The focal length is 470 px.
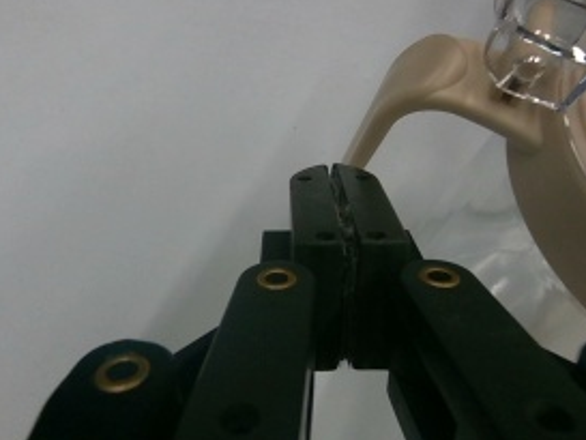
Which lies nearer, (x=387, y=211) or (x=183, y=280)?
(x=387, y=211)

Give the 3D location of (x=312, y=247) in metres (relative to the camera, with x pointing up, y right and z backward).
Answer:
(-0.005, 0.003, -0.084)

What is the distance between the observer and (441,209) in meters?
0.179

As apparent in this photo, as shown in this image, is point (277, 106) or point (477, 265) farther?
point (277, 106)

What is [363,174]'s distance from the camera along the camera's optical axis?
0.375ft

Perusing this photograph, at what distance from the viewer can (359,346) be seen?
8.6 cm

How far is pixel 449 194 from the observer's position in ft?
0.598

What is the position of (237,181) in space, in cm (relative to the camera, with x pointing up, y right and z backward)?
(1.4, -2.0, -17.1)

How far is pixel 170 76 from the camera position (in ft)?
0.624

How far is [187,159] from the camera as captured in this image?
0.566 feet

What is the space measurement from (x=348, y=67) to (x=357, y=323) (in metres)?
0.151

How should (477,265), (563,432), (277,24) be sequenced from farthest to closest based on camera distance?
(277,24) > (477,265) > (563,432)

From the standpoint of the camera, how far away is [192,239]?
158mm

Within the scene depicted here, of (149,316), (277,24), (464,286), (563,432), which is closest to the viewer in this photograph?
(563,432)

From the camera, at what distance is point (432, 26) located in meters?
0.229

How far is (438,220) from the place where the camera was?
0.577 ft

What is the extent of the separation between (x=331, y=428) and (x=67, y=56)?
171 mm

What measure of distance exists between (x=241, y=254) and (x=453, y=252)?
0.253 feet

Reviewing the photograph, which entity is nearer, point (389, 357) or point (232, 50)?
point (389, 357)

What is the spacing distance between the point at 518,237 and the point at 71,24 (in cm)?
20.2

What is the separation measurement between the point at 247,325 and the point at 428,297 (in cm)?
2.8

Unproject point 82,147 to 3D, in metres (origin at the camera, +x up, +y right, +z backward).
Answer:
(0.027, -0.076, -0.169)

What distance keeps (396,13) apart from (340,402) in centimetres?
18.5
